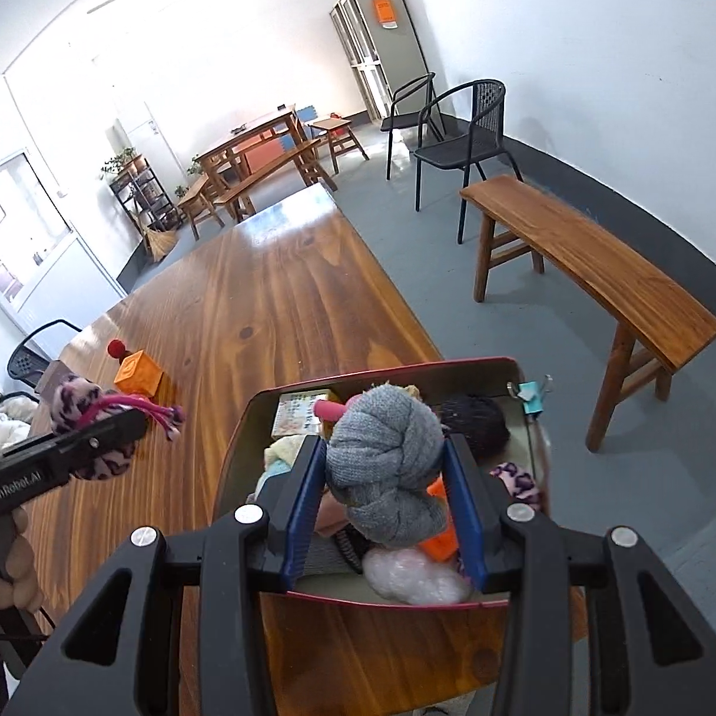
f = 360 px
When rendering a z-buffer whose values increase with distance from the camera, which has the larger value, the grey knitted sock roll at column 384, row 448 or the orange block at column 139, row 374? The orange block
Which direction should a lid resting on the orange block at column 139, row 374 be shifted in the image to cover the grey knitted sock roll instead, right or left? Right
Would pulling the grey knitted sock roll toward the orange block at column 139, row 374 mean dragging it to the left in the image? Yes
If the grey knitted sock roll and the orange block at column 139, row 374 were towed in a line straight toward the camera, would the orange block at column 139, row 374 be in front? No
